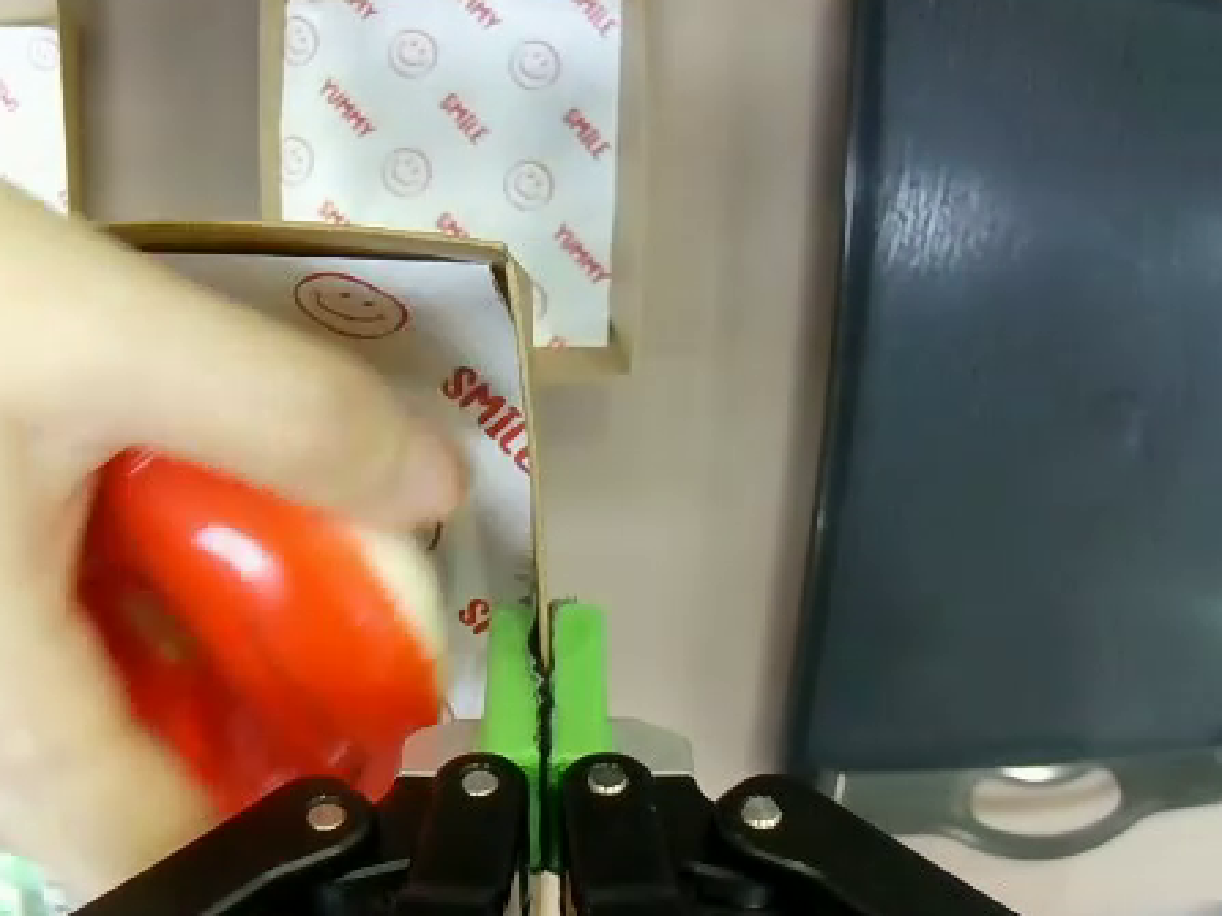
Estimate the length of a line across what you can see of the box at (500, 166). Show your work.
Real span: about 14.0 cm
Opposite edges: (259, 161), (642, 170)
Span in pixels = sqrt((642 - 259)^2 + (170 - 161)^2) = 383 px
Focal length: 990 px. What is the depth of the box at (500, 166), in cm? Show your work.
Distance = focal length * real span / span in pixels = 990 * 14.0 / 383 = 36.2 cm
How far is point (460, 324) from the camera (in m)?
0.141
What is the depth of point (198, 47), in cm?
35.2
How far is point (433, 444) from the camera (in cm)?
13.9
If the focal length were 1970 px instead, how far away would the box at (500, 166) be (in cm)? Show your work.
Distance = focal length * real span / span in pixels = 1970 * 14.0 / 383 = 72.0 cm
